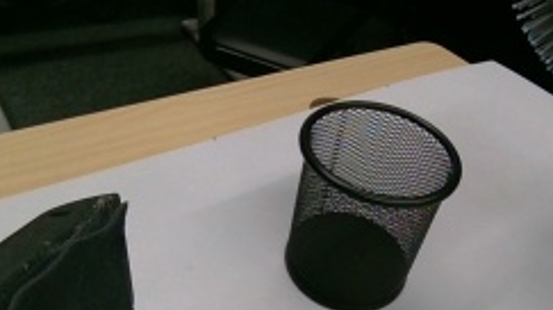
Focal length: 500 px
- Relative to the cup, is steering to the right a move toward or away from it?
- toward
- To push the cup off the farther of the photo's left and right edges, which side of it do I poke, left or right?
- right
